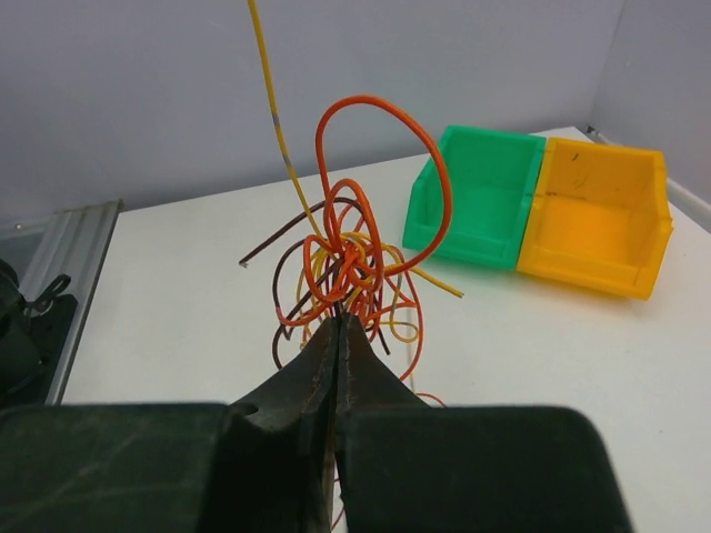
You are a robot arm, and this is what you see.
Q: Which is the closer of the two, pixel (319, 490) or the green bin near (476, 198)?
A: pixel (319, 490)
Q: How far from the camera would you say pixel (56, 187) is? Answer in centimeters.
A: ~60.1 cm
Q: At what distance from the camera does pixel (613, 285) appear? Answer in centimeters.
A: ~40.8 cm
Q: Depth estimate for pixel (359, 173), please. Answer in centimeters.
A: ~64.0 cm
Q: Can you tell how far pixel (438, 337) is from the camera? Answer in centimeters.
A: ~42.0 cm
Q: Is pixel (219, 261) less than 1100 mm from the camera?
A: yes
